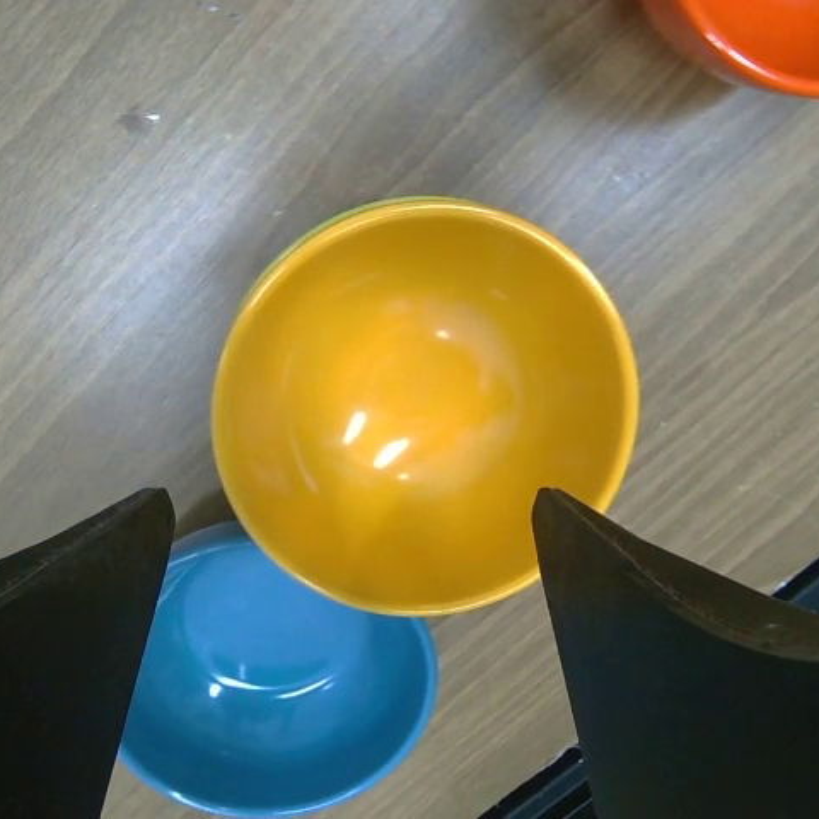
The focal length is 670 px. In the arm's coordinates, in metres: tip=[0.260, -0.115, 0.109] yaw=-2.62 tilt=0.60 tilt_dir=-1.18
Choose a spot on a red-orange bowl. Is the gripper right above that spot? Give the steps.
Red-orange bowl: at (792, 46)
Going straight down, the gripper lands at: (341, 422)
Error right in the picture ~ 0.142 m
Error up in the picture ~ 0.111 m
Picture right, in the arm's axes = (cos(yaw), sin(yaw)) = (cos(-2.62), sin(-2.62)) = (-0.867, -0.498)
Picture up, in the arm's axes = (-sin(yaw), cos(yaw)) = (0.498, -0.867)
Move = error right * picture right + error up * picture up = 0.142 * (-0.867, -0.498) + 0.111 * (0.498, -0.867) = (-0.068, -0.167) m
Target = tip + move = (0.260, -0.115) + (-0.068, -0.167) = (0.192, -0.282) m
Distance to move = sqrt((-0.068)**2 + (-0.167)**2) = 0.180 m
Lined up (within 0.02 m)? 0.180 >= 0.02, so no
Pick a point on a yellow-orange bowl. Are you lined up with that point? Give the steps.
Yellow-orange bowl: at (429, 365)
Going straight down, the gripper lands at: (341, 422)
Error right in the picture ~ 0.029 m
Error up in the picture ~ 0.016 m
Picture right, in the arm's axes = (cos(yaw), sin(yaw)) = (cos(-2.62), sin(-2.62)) = (-0.867, -0.498)
Picture up, in the arm's axes = (-sin(yaw), cos(yaw)) = (0.498, -0.867)
Move = error right * picture right + error up * picture up = 0.029 * (-0.867, -0.498) + 0.016 * (0.498, -0.867) = (-0.017, -0.028) m
Target = tip + move = (0.260, -0.115) + (-0.017, -0.028) = (0.243, -0.143) m
Distance to move = sqrt((-0.017)**2 + (-0.028)**2) = 0.033 m
Lined up (within 0.02 m)? 0.033 >= 0.02, so no
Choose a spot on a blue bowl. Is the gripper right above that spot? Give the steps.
Blue bowl: at (280, 698)
Going straight down, the gripper lands at: (341, 422)
Error right in the picture ~ -0.027 m
Error up in the picture ~ -0.127 m
Picture right, in the arm's axes = (cos(yaw), sin(yaw)) = (cos(-2.62), sin(-2.62)) = (-0.867, -0.498)
Picture up, in the arm's axes = (-sin(yaw), cos(yaw)) = (0.498, -0.867)
Move = error right * picture right + error up * picture up = -0.027 * (-0.867, -0.498) + (-0.127) * (0.498, -0.867) = (-0.040, 0.124) m
Target = tip + move = (0.260, -0.115) + (-0.040, 0.124) = (0.220, 0.009) m
Distance to move = sqrt((-0.040)**2 + 0.124**2) = 0.130 m
Lined up (within 0.02 m)? 0.130 >= 0.02, so no
